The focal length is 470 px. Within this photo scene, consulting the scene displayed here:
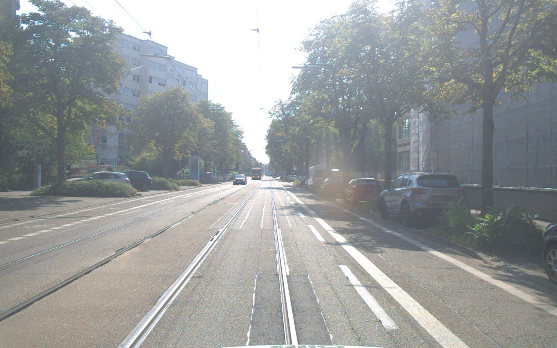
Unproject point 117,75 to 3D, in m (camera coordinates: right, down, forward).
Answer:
(-10.55, -5.81, 29.87)

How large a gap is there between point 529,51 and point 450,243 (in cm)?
531

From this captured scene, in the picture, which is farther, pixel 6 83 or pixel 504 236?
pixel 6 83

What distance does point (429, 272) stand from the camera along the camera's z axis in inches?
299

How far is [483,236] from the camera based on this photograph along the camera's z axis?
33.0 feet

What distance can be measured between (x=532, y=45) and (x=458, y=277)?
6.17 metres

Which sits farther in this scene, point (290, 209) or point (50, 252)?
point (290, 209)

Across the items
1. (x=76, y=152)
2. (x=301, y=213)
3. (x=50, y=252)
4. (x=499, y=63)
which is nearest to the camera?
(x=50, y=252)

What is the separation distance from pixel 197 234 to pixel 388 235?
4902mm

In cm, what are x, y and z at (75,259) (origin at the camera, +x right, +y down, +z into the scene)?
(-353, 143, 795)

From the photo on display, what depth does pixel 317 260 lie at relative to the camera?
824 cm

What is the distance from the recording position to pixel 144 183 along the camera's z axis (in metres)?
37.6

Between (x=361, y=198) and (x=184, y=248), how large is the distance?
1664 cm

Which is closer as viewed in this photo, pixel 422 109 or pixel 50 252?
pixel 50 252

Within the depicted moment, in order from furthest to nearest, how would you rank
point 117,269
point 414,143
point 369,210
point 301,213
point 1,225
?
point 414,143 → point 369,210 → point 301,213 → point 1,225 → point 117,269

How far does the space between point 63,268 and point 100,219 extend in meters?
7.86

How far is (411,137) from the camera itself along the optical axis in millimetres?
54885

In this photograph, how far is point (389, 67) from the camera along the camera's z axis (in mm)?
19308

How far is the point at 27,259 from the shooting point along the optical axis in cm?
787

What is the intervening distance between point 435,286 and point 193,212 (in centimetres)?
1271

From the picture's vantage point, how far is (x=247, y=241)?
10512 millimetres

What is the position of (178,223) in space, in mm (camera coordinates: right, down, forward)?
(-3124, 1481, 13984)

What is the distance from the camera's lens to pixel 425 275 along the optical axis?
24.0 ft
